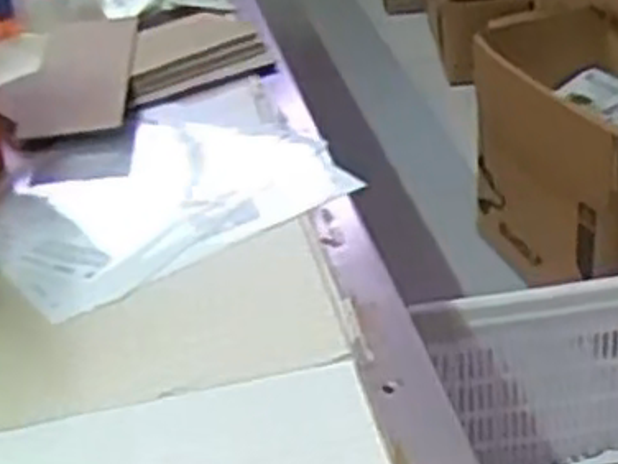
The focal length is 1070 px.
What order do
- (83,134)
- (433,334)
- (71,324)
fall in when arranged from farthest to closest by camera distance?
(433,334)
(83,134)
(71,324)

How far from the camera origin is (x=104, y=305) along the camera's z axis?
802mm

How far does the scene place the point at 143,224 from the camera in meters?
1.115

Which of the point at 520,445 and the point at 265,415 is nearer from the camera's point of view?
the point at 265,415

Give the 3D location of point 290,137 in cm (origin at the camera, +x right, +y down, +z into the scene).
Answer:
(-1.8, -9.1, 103.3)

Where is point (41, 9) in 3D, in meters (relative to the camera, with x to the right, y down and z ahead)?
(-0.310, -0.258, 1.244)

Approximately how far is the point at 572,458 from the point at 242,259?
1017mm

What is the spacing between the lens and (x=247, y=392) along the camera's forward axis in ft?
2.318

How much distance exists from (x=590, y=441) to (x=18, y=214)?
41.91 inches

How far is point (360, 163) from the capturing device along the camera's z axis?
2302 millimetres

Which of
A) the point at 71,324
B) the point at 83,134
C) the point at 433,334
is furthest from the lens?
the point at 433,334

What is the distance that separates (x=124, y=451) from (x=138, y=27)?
0.654 meters

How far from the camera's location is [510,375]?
1577 millimetres

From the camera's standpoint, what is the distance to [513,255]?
7.858 feet

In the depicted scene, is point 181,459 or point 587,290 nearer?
point 181,459

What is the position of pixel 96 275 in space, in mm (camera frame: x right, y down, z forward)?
(-165, 34, 826)

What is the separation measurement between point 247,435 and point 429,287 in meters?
1.733

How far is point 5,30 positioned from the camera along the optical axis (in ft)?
4.089

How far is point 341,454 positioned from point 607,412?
1.101 metres

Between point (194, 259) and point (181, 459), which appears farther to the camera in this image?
point (194, 259)

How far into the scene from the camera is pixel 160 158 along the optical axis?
1067 mm

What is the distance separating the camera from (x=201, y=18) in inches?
47.49

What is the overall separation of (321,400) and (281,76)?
491mm
